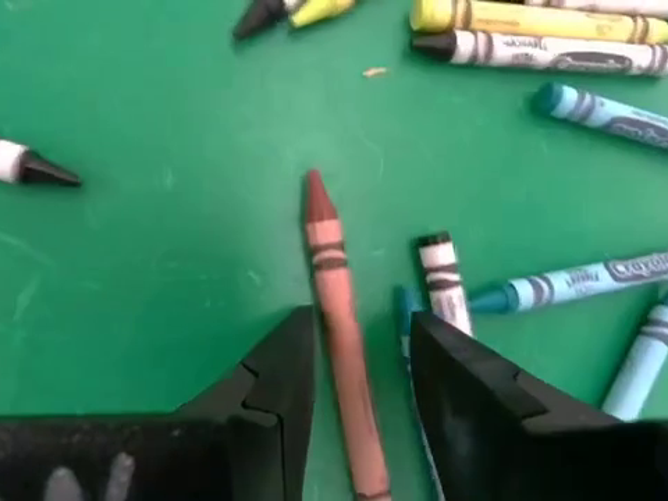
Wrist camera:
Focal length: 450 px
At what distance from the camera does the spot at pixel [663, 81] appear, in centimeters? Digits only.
14.1
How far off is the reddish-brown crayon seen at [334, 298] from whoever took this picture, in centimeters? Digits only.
10.7
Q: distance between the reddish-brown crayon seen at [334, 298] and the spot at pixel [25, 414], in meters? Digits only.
0.070
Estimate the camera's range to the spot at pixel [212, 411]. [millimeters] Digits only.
60
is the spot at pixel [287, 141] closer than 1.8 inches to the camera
No.
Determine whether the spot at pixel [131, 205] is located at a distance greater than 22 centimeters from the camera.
No.
